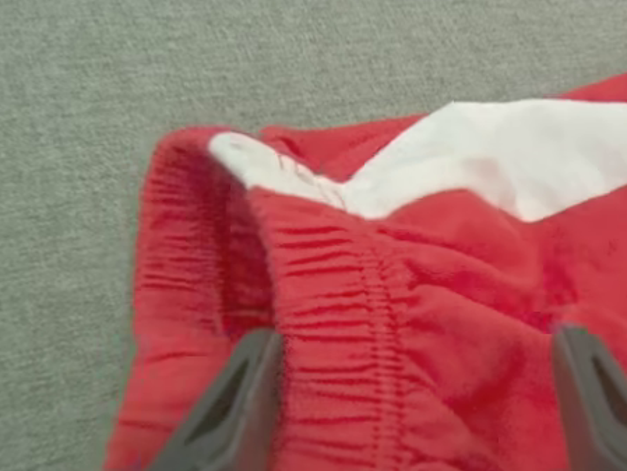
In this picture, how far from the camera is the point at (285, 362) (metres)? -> 0.110 metres.
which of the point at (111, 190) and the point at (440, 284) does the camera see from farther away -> The point at (111, 190).
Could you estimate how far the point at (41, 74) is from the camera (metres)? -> 0.174 metres.
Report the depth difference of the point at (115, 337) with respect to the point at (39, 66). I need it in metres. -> -0.029 metres.
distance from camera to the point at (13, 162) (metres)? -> 0.161 metres.
